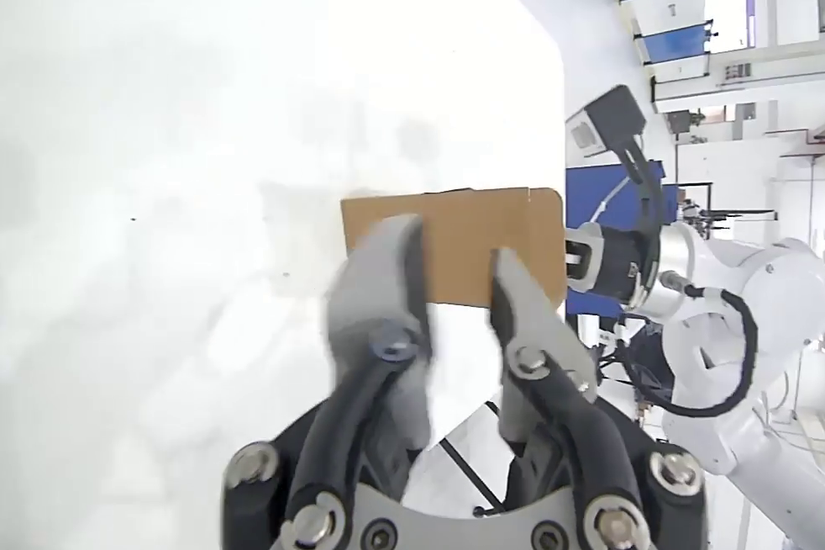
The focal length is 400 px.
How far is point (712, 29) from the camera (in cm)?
505.9
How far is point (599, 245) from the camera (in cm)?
28.8
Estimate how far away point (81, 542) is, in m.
0.179
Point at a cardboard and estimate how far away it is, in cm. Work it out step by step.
Location: (466, 225)
Edge pixels: (453, 191), (453, 304)
Apparent span = 304 - 191 = 113 px
Actual span ≈ 7.9 cm
Distance from the camera = focal length * actual span / apparent span = 400 * 7.9 / 113 = 28.0 cm
